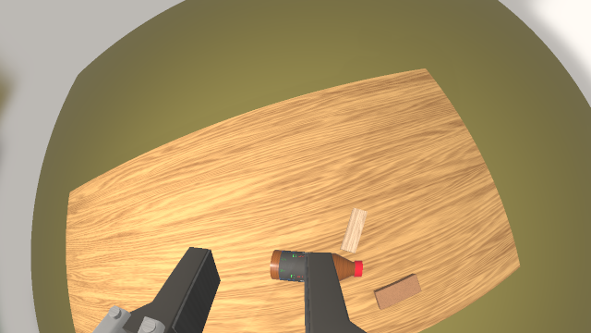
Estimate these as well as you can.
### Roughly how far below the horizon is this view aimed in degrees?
66

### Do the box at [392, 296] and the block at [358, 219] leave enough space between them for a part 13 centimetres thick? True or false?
false

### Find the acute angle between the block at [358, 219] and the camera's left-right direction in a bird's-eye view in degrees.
70

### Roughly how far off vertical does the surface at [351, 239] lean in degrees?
90

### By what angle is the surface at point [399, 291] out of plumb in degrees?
90

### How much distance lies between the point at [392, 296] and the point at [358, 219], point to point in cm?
16

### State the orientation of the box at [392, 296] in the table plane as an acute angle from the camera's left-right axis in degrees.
17

